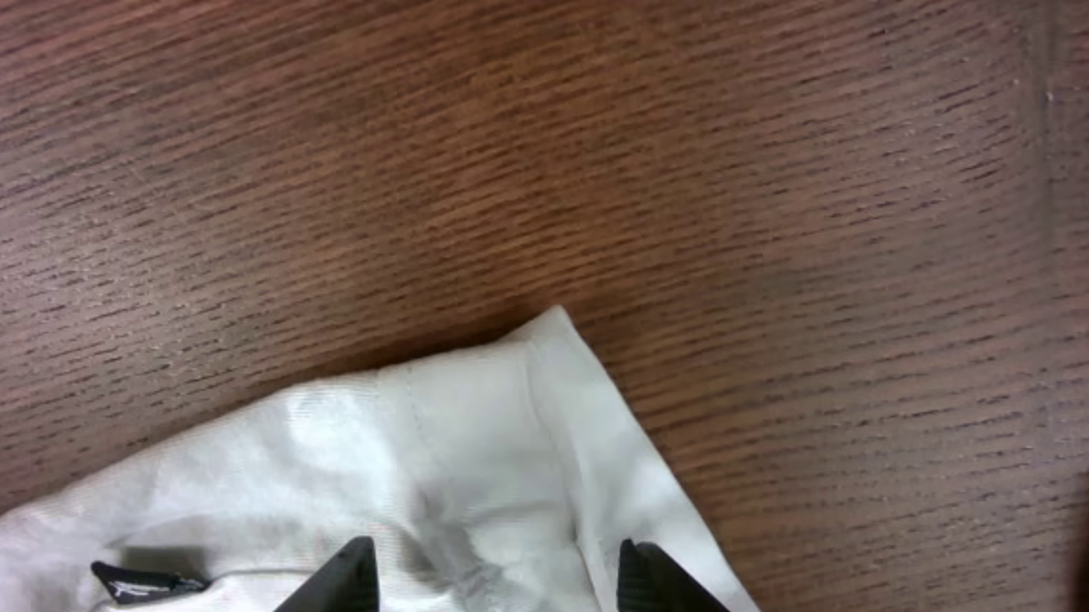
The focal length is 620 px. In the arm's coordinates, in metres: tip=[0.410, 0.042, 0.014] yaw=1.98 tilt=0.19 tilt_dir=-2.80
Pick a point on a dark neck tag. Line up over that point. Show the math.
Dark neck tag: at (134, 588)
Where the gripper would land: (511, 498)
Gap right in the picture ≈ -0.075 m
Gap up in the picture ≈ -0.021 m
Picture right, in the arm's axes = (cos(yaw), sin(yaw)) = (cos(1.98), sin(1.98)) = (-0.398, 0.917)
Picture up, in the arm's axes = (-sin(yaw), cos(yaw)) = (-0.917, -0.398)
Move = gap right × picture right + gap up × picture up = -0.075 × (-0.398, 0.917) + (-0.021) × (-0.917, -0.398) = (0.049, -0.060) m
Target = tip + move = (0.410, 0.042) + (0.049, -0.060) = (0.459, -0.018) m
Length of the move = √(0.049² + (-0.060)²) = 0.077 m
Lined up before moving (within 0.02 m)? 0.077 ≥ 0.02, so no
